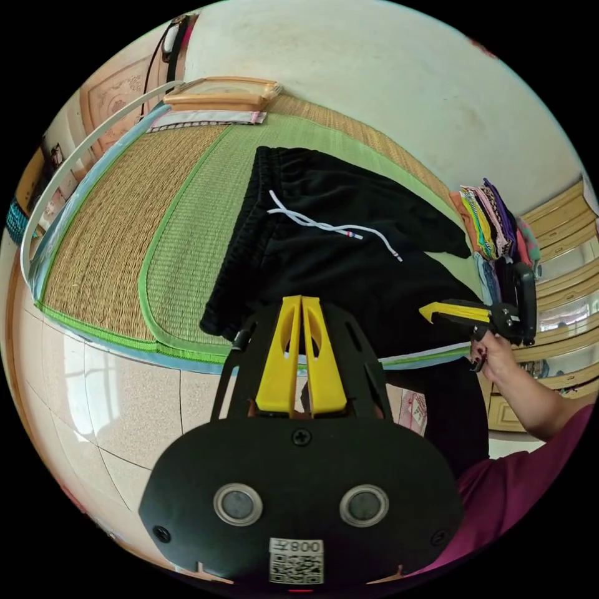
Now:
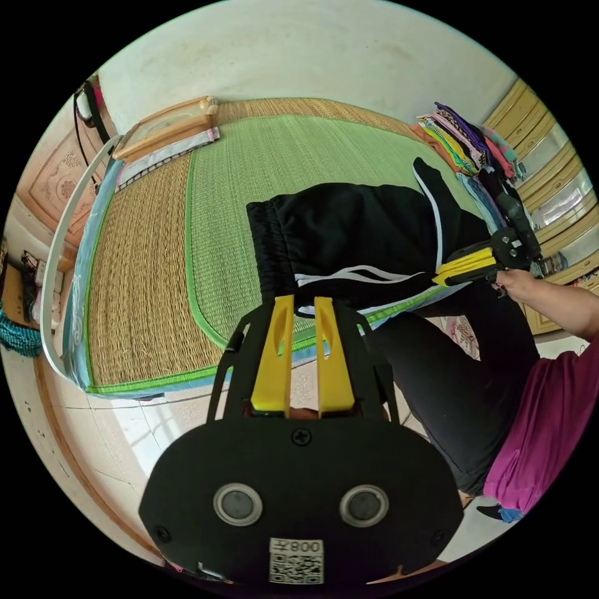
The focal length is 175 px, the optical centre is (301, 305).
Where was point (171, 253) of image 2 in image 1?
[153, 211]
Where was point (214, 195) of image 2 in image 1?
[221, 173]
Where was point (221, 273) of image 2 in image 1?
[182, 251]
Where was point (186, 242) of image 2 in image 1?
[170, 206]
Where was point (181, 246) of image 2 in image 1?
[164, 208]
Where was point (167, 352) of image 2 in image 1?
[104, 304]
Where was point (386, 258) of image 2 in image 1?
[361, 307]
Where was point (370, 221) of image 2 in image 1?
[362, 262]
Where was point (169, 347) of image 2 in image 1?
[107, 300]
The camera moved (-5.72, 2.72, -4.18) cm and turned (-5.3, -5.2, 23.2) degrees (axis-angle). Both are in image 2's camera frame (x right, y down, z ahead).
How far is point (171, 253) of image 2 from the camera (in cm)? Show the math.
In image 1: (153, 211)
Lens distortion: too large to triangulate
Depth ≈ 31.1 cm
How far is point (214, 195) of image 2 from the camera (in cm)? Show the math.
In image 1: (221, 173)
Lens distortion: too large to triangulate
Depth ≈ 35.6 cm
